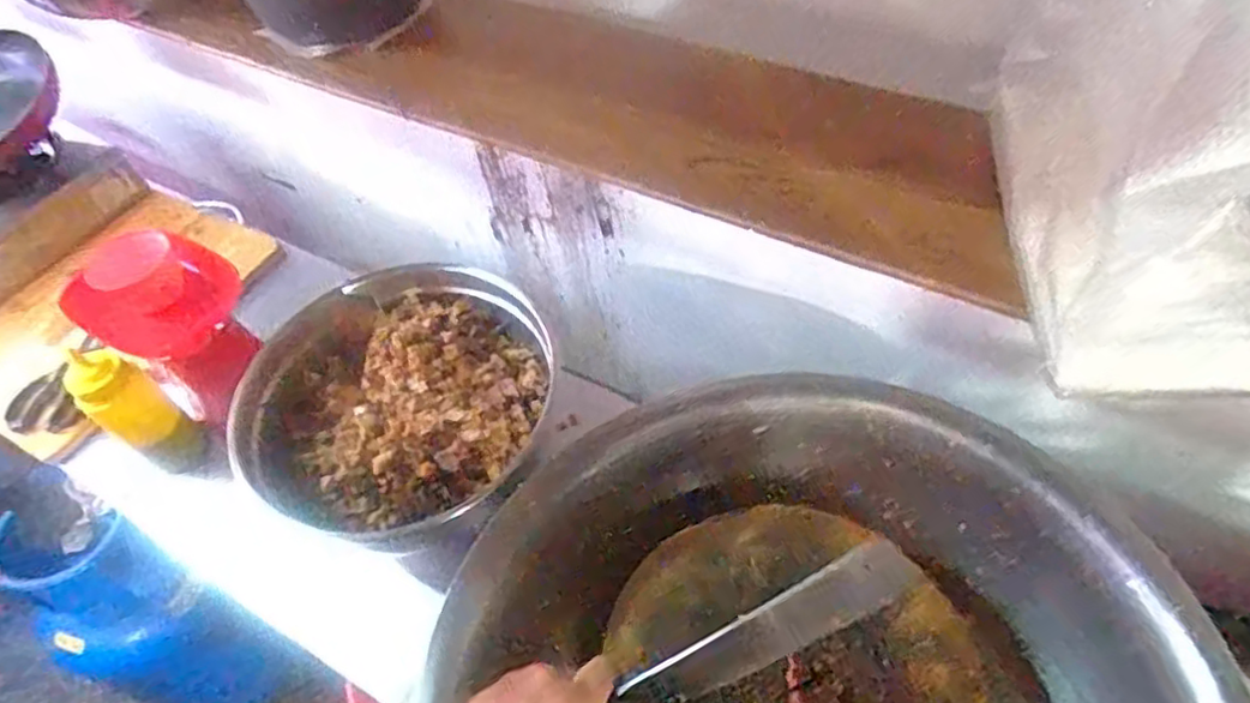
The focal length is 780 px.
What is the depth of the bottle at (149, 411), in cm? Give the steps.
Endpoints: (66, 351), (207, 467)
True span ~ 20.6 cm
Apparent span = sqrt((207 - 66)**2 + (467 - 351)**2) = 183 px
Depth = focal length * true span / apparent span = 780 * 20.6 / 183 = 87.8 cm
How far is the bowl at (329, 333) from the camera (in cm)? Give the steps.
Endpoints: (231, 404), (550, 404)
True span ~ 32.5 cm
Apparent span = 550 - 231 = 319 px
Depth = focal length * true span / apparent span = 780 * 32.5 / 319 = 79.5 cm
